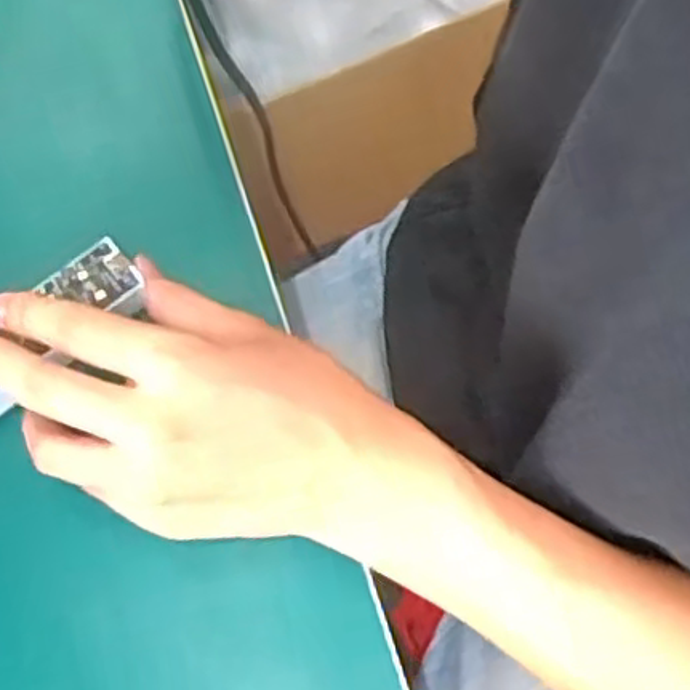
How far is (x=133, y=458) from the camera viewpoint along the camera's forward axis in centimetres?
33.9

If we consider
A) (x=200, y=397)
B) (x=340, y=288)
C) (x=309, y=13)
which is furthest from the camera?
(x=309, y=13)

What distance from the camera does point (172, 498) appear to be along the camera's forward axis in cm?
34.5

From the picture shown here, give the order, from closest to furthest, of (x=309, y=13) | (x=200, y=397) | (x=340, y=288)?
(x=200, y=397) < (x=340, y=288) < (x=309, y=13)

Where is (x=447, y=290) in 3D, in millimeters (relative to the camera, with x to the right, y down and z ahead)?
(57, -30, 548)

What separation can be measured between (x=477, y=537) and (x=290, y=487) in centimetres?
7.0

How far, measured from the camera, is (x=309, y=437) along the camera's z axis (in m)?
0.344

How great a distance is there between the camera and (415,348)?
54.5 centimetres

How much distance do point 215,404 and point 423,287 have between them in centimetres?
24.1

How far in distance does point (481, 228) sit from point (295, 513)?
24.7 cm

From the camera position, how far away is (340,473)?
0.351 meters

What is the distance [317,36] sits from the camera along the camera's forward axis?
3.836 feet

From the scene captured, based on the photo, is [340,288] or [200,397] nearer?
[200,397]

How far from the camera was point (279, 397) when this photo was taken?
0.342 m

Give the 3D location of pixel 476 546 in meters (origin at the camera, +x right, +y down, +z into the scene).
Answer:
(0.047, 0.073, 0.352)

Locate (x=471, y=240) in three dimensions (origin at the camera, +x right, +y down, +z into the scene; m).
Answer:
(0.070, -0.058, 0.549)

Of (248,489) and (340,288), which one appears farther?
(340,288)

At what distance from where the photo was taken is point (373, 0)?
3.846ft

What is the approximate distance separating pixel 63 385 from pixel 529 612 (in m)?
0.185

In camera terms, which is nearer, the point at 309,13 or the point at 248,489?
the point at 248,489

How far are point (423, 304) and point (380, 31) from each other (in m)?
0.715

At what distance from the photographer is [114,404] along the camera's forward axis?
33.8 centimetres

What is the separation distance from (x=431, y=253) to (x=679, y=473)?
27.0 centimetres
